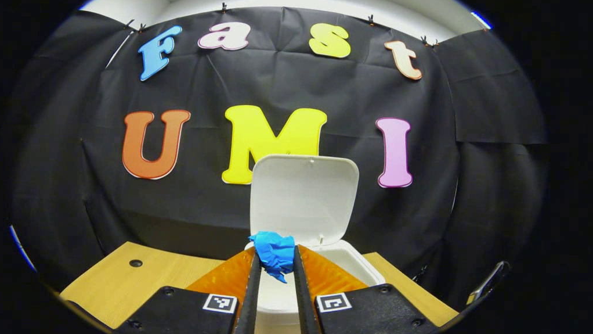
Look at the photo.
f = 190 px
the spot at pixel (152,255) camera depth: 14.2 in
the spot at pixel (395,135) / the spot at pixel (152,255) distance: 33.4 in
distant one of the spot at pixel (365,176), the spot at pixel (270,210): The spot at pixel (365,176)
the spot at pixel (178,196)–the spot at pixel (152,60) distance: 18.6 in
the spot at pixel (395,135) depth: 20.4 in
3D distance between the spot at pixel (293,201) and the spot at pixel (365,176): 12.2 in
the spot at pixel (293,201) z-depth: 11.2 in
